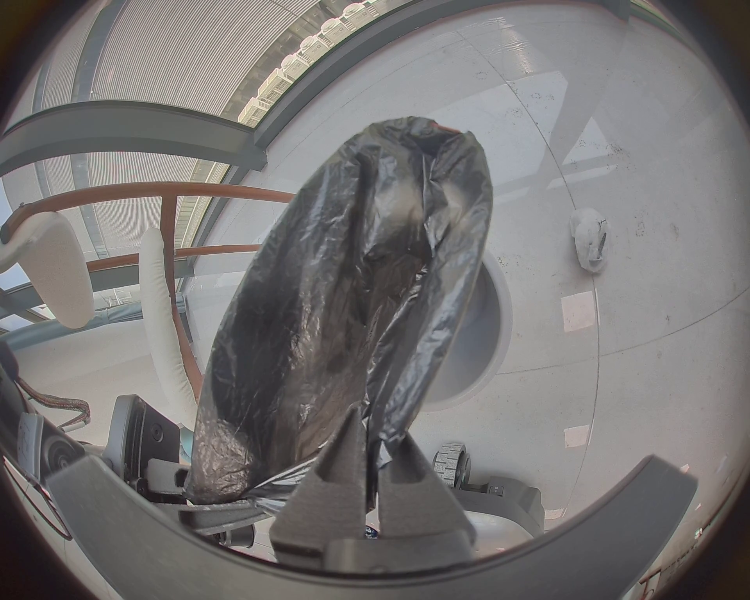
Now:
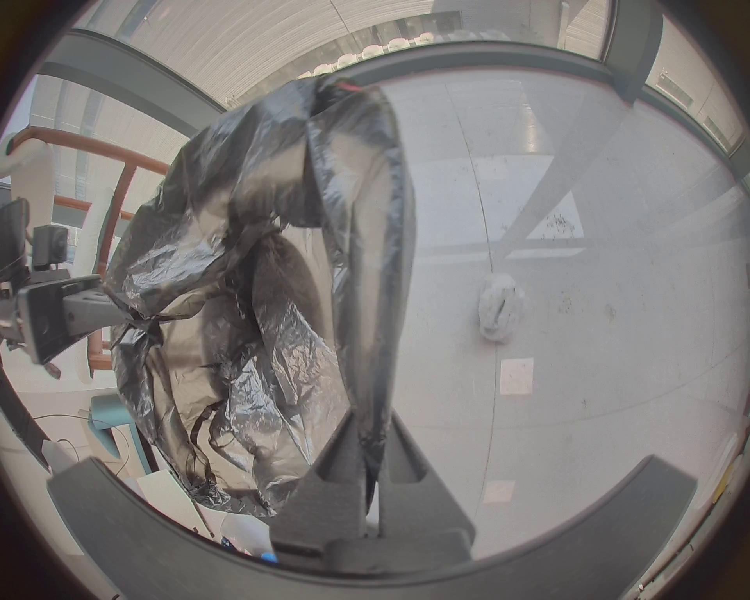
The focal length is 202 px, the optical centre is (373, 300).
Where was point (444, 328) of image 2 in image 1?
[545, 270]
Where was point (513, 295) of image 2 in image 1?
[606, 227]
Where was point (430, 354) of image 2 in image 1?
[536, 298]
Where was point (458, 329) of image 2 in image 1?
[557, 269]
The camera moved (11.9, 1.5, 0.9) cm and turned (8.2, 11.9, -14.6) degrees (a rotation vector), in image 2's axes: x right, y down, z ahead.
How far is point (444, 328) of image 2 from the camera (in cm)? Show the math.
Same point in image 1: (545, 270)
Lens distortion: too large to triangulate
Depth ~ 35.3 cm
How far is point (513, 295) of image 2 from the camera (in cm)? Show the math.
Same point in image 1: (606, 227)
Lens distortion: too large to triangulate
Depth ~ 24.8 cm
